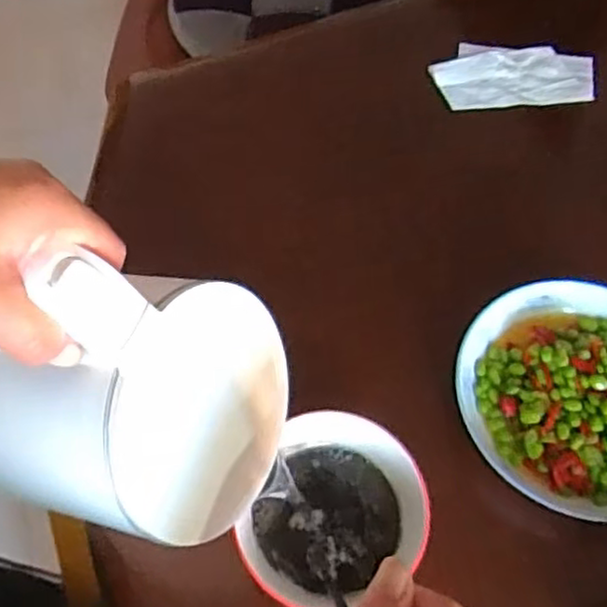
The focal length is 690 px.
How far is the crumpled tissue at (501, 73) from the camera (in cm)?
70.4
